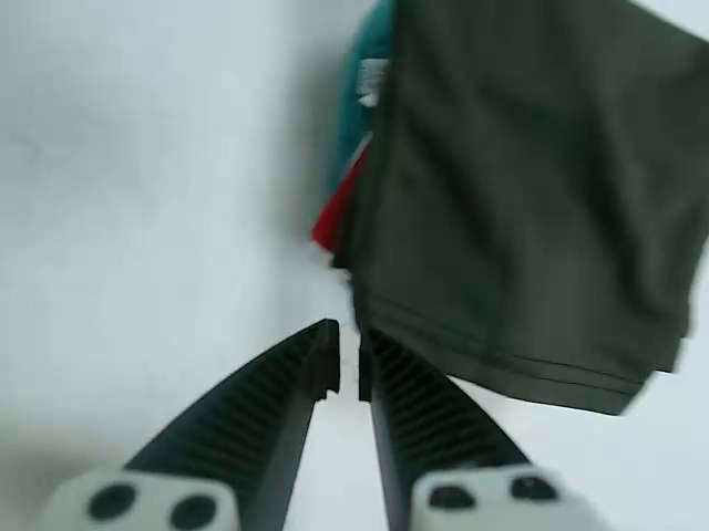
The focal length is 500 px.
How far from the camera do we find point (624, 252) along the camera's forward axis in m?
0.209

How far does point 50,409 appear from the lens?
25.5 centimetres

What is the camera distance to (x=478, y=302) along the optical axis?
0.618 feet

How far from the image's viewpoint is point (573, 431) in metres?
0.295

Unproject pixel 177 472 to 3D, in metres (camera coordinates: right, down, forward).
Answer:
(-0.031, 0.034, 0.082)

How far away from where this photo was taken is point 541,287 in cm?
19.2

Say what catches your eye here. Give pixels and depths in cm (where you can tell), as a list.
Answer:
- red shirt [336,221]
- dark green shirt [522,188]: 19.4 cm
- teal shirt [372,65]

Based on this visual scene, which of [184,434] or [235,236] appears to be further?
[235,236]

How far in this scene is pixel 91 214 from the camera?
247 mm

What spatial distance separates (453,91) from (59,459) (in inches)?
10.35

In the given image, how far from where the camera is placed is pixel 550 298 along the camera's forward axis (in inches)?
7.66

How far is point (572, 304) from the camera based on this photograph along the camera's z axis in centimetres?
20.2

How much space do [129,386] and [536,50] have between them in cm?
24.5

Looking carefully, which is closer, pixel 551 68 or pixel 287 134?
pixel 551 68

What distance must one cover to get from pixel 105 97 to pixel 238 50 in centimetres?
6.8

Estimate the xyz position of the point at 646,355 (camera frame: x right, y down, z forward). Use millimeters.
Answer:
(123, 39, 220)

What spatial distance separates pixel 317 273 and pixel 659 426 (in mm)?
226

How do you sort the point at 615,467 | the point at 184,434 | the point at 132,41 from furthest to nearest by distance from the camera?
the point at 615,467 → the point at 132,41 → the point at 184,434
